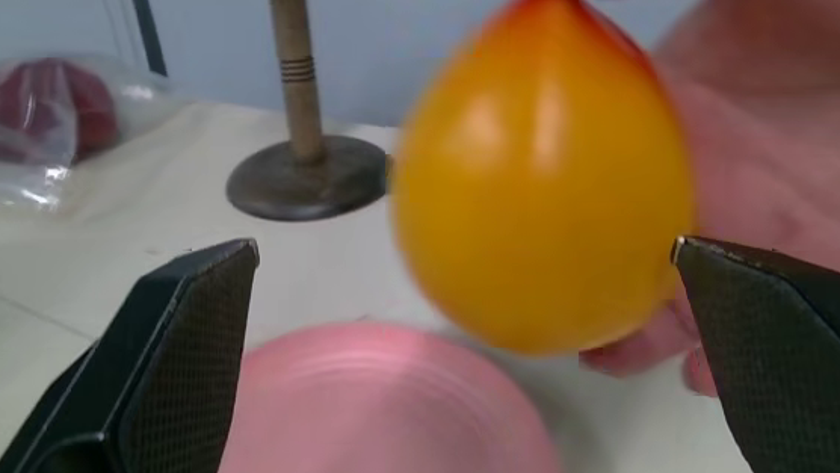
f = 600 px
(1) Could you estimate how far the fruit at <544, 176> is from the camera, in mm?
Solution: About 104 mm from the camera.
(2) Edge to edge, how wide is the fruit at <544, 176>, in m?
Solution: It measures about 0.065 m.
